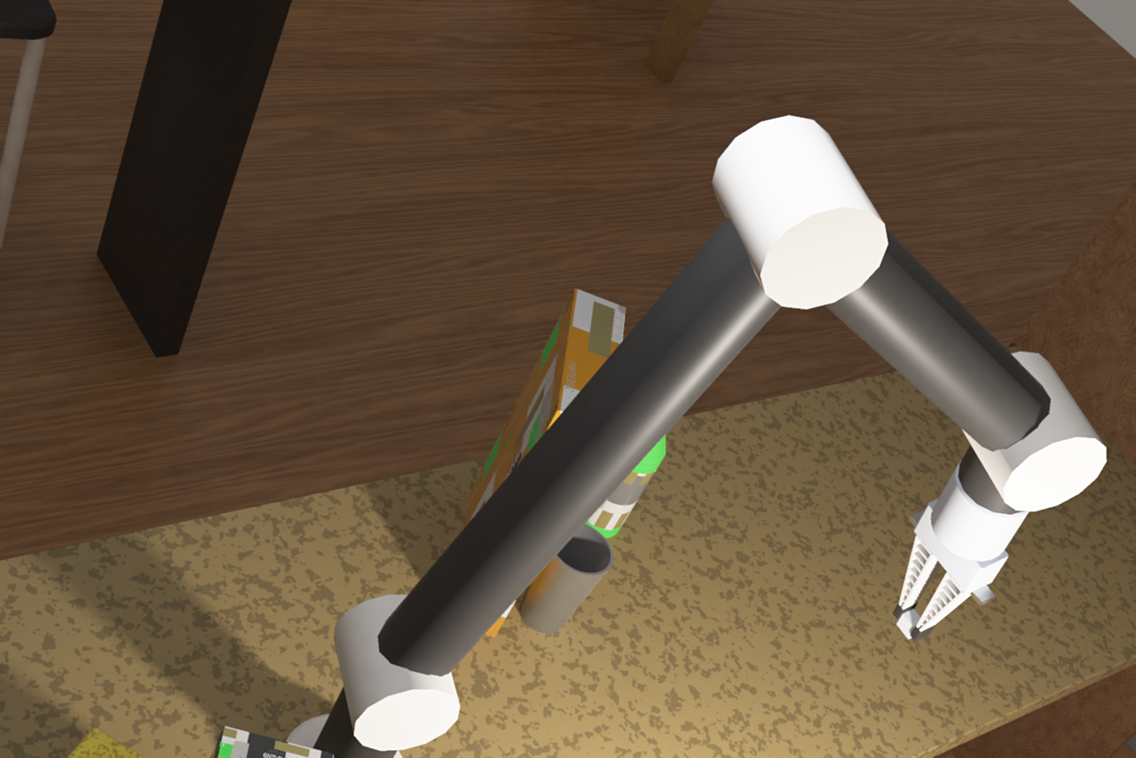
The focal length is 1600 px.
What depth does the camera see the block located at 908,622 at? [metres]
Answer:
Roughly 1.53 m.
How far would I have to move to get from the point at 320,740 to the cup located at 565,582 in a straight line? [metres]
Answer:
It comes to 0.33 m.
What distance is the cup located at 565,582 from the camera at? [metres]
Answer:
1.63 m from the camera.
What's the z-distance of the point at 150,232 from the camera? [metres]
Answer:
Its depth is about 2.63 m.
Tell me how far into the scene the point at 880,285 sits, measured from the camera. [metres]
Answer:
Depth: 1.11 m.
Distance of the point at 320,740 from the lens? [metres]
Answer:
I'd say 1.41 m.
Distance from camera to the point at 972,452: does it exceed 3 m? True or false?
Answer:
false
